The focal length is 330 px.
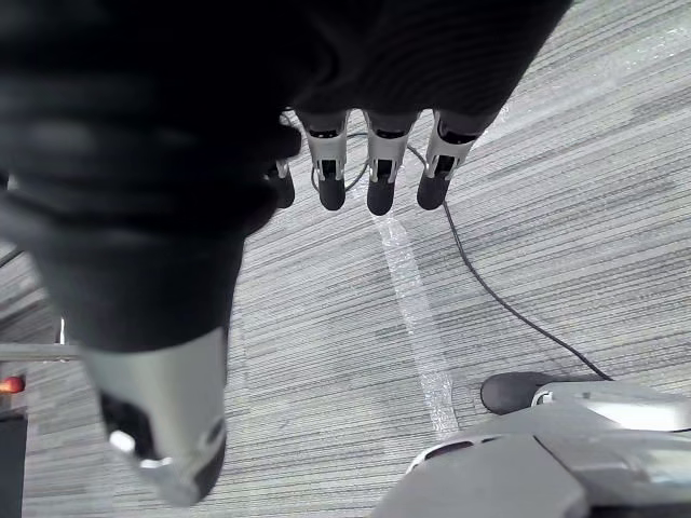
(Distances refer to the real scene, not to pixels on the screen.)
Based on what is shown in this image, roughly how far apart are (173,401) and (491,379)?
1.894 ft

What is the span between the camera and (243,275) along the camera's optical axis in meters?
0.810

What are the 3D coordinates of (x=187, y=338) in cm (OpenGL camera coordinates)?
(-2.8, -1.3, -6.2)

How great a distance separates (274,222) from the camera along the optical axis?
2.619ft

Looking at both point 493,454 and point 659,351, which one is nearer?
point 493,454

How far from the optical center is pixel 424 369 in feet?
1.947

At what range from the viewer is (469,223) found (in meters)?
0.597

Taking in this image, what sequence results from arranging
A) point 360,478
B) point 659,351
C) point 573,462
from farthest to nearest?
point 360,478 → point 659,351 → point 573,462

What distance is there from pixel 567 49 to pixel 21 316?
5.687 ft

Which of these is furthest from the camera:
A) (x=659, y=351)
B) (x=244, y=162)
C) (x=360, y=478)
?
(x=360, y=478)

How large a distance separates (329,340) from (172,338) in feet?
2.096

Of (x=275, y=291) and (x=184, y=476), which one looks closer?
(x=184, y=476)

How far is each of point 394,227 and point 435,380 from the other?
30.2 centimetres

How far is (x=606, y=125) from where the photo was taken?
532 millimetres

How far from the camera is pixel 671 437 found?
13.7 cm

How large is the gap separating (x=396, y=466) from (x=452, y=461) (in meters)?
0.531

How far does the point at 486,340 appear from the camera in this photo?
0.557 meters

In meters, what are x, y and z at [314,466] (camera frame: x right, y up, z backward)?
(-0.043, -0.392, -0.653)

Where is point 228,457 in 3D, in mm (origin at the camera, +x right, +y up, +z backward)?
(-244, -420, -737)

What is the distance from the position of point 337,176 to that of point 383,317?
1.681 ft

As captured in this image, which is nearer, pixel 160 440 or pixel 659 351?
pixel 160 440

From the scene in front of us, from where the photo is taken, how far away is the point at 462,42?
6.5 centimetres

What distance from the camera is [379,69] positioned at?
0.070m
